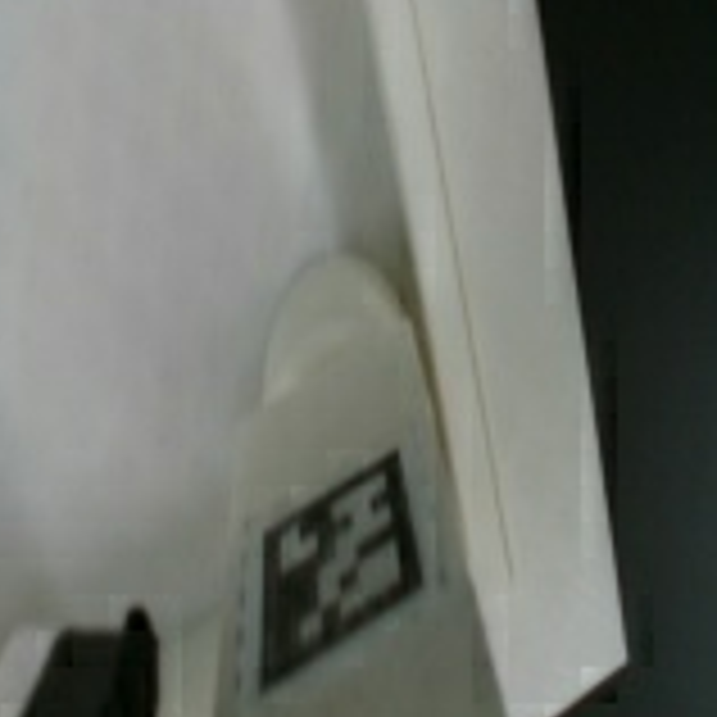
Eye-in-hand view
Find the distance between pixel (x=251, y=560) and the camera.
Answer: Its depth is about 10.4 cm.
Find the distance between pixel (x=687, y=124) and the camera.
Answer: Its depth is about 15.6 cm.
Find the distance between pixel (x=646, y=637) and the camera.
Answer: Its depth is about 17.9 cm.
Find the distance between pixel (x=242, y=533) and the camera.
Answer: Its depth is about 10.9 cm.
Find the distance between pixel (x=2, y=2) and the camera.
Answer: Its depth is about 14.0 cm.
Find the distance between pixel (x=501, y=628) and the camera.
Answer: Its depth is about 14.2 cm.
